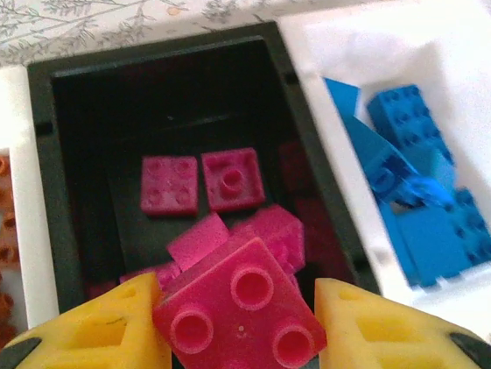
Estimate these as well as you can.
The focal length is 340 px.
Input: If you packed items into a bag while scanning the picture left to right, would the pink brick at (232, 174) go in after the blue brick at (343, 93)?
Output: no
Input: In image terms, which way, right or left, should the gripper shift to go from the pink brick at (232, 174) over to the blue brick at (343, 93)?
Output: right
